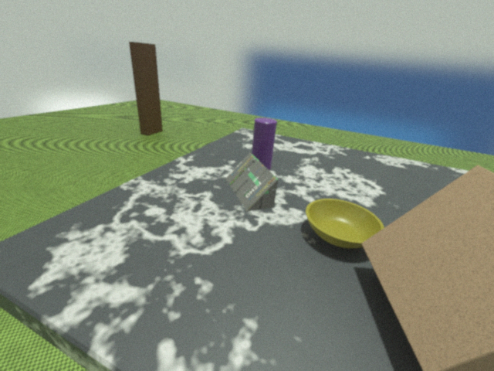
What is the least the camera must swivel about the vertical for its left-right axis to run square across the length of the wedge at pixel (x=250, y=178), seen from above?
Approximately 22°.
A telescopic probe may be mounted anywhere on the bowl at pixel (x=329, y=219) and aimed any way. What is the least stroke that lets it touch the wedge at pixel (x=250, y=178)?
Approximately 4.1 centimeters.
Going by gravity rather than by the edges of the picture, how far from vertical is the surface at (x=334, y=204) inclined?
Approximately 29°.
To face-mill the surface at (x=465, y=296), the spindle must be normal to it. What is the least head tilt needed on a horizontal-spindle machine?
Approximately 36°.
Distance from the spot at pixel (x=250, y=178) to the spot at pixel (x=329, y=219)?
Approximately 11.0 centimeters.
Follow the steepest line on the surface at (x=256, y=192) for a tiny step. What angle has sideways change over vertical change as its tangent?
Approximately 43°.
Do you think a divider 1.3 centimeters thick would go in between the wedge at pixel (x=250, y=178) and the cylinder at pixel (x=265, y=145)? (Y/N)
Y.
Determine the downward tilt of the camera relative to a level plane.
Approximately 27°.
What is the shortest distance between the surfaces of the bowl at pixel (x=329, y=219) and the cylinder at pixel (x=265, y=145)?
Approximately 12.8 centimeters.
